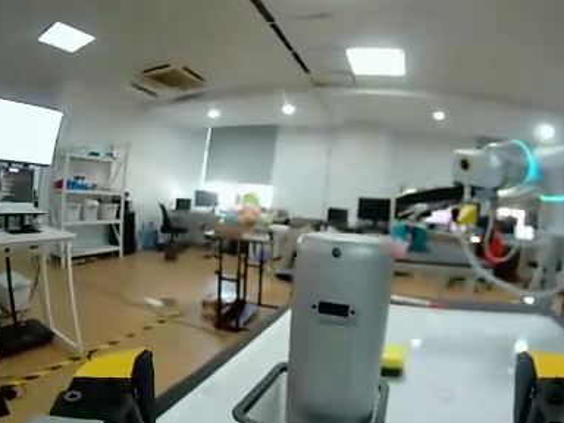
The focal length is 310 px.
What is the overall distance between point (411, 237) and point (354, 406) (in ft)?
6.15

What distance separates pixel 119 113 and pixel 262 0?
3.41 meters

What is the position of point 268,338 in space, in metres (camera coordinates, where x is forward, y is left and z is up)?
(0.461, 0.027, -0.198)

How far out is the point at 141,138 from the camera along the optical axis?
4947 mm

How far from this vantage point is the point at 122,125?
458.0 centimetres

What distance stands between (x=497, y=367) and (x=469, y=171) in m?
0.34

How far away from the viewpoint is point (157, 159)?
529.7cm

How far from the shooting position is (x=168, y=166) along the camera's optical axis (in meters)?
5.50

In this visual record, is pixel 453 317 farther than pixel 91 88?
No

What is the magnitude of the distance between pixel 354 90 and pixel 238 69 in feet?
4.99

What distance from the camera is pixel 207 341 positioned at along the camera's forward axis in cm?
204.2

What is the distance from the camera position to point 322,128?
16.994 ft

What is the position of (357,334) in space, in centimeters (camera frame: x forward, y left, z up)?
(12.7, -3.2, -5.5)

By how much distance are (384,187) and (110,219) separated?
14.322ft

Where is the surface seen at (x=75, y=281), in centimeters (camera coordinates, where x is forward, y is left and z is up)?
(285.5, 234.3, -72.8)

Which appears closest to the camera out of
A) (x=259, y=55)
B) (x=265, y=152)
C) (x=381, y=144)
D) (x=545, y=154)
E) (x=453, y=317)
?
(x=545, y=154)

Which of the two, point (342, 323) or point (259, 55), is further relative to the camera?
point (259, 55)

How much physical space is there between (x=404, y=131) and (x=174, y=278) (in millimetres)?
4165

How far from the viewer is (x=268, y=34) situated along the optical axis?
275.0 centimetres

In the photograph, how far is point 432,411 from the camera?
10.07 inches

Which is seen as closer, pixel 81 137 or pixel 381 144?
pixel 81 137

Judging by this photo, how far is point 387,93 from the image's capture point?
3665 mm

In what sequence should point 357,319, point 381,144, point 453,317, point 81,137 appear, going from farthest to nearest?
point 381,144, point 81,137, point 453,317, point 357,319
